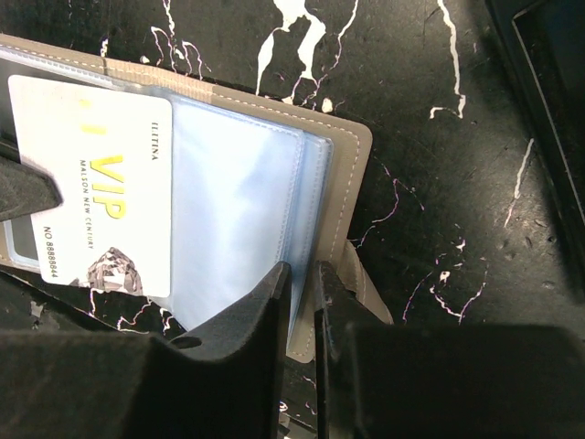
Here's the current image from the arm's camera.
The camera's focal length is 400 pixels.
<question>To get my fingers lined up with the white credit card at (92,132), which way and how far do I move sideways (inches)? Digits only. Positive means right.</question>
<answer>-2.8</answer>
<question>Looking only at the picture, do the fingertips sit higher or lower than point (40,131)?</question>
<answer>lower</answer>
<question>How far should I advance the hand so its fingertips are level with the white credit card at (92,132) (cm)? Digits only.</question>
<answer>3.2</answer>
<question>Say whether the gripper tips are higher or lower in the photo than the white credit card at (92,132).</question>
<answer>lower</answer>
